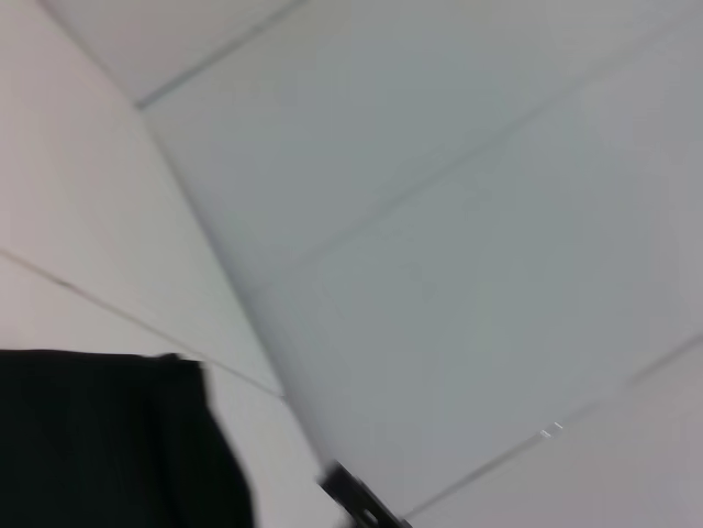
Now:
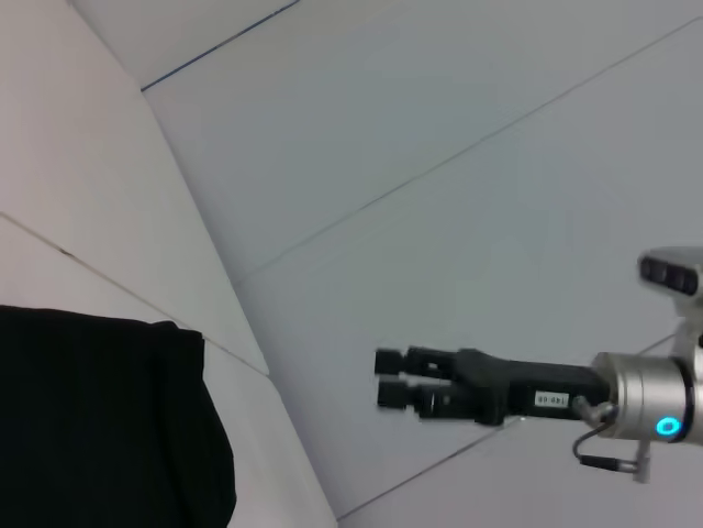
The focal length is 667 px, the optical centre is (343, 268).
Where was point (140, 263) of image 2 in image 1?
[141, 288]
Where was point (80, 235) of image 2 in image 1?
[78, 264]
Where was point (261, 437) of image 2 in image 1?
[275, 461]
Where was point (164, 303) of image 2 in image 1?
[168, 327]
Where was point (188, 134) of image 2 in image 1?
[187, 150]
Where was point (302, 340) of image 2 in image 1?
[313, 356]
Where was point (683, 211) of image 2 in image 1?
out of view
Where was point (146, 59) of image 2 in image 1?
[142, 76]
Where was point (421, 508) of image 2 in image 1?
out of view
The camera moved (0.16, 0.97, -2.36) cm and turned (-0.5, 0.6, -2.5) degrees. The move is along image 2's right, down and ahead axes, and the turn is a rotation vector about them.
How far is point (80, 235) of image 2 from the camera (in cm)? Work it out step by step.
Same point in image 1: (78, 264)
Lens distortion: small
Corrected for the turn = (78, 264) rotated by (0.5, -0.6, 2.5) degrees = (70, 246)
Disparity in y = 246 - 235 = 11 px
Pixels from centre = 246 - 268 = -22 px
Depth = (focal length * move down - pixels from centre * move ahead) / disparity = (667 * 0.97 - (-22) * (-2.36)) / 11 = (646.99 - 51.92) / 11 = 595.07 / 11 = 54.1 cm
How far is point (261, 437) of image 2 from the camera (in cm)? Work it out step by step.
Same point in image 1: (275, 461)
Lens distortion: small
Corrected for the turn = (275, 461) rotated by (0.5, -0.6, 2.5) degrees = (260, 452)
Disparity in y = 452 - 437 = 15 px
Pixels from centre = 452 - 268 = 184 px
Depth = (focal length * move down - pixels from centre * move ahead) / disparity = (667 * 0.97 - 184 * (-2.36)) / 15 = (646.99 - (-434.24)) / 15 = 1081.23 / 15 = 72.1 cm
